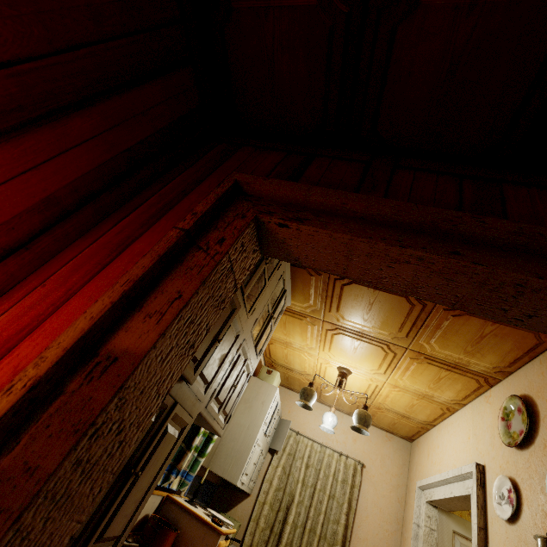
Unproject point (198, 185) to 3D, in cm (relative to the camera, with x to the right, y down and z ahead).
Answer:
(-38, -44, 139)

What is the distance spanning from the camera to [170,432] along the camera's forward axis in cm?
125

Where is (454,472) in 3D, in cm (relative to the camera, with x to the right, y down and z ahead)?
(170, 187, 260)

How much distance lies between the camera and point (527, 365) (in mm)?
2117

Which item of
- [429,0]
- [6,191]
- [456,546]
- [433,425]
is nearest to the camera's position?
[6,191]

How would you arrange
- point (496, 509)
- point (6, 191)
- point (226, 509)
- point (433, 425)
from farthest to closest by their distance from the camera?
point (226, 509) → point (433, 425) → point (496, 509) → point (6, 191)

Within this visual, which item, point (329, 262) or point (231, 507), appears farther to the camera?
point (231, 507)

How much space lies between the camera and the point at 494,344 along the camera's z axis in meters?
2.14

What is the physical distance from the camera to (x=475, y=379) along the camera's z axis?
8.28 feet

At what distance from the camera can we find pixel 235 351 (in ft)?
5.83

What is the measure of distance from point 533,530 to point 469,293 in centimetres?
184

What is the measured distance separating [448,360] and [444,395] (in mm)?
711

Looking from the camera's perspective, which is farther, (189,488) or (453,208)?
(189,488)

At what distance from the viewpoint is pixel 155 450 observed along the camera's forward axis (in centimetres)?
118

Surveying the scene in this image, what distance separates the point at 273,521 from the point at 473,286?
4326mm

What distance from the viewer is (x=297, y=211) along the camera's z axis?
42.7 inches

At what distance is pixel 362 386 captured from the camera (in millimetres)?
3591

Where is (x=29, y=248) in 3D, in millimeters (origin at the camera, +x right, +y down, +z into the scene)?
(-887, -92, 1002)

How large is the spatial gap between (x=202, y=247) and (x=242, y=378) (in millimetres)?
1385

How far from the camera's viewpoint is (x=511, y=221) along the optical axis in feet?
2.93

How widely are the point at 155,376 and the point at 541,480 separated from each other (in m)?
2.37

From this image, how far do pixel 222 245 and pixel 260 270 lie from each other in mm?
773

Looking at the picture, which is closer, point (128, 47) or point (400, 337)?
point (128, 47)
